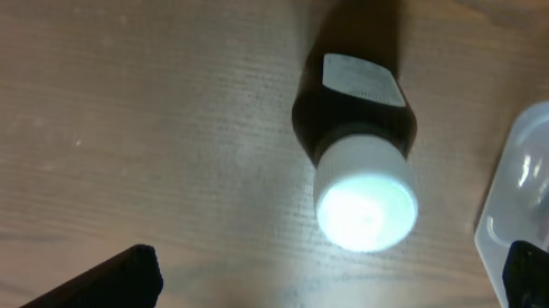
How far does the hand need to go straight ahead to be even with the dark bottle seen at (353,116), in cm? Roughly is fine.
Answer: Roughly 5 cm ahead of the tips.
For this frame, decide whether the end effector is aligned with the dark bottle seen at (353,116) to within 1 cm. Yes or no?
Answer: no
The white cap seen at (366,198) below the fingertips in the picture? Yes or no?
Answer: No.
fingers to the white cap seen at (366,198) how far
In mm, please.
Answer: Roughly 21 mm.
